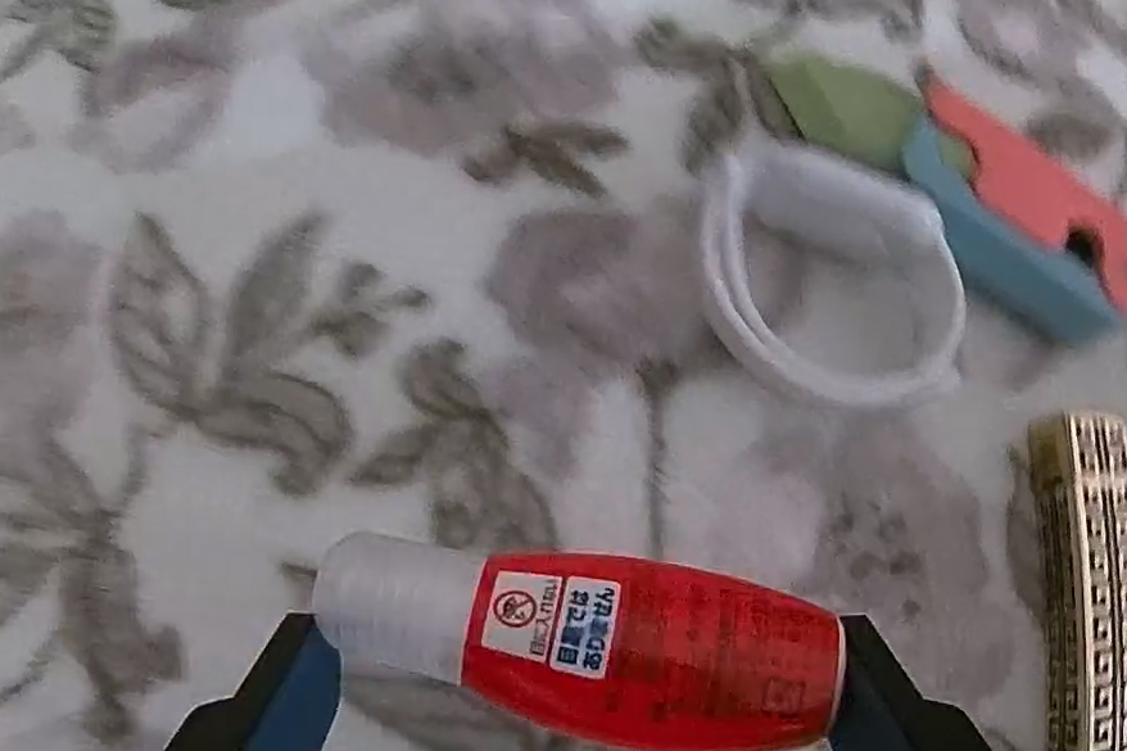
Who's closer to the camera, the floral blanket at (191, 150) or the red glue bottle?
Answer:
The red glue bottle
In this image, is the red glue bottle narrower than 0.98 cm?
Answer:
No
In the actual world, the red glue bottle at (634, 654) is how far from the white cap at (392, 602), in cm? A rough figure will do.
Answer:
Approximately 3 cm
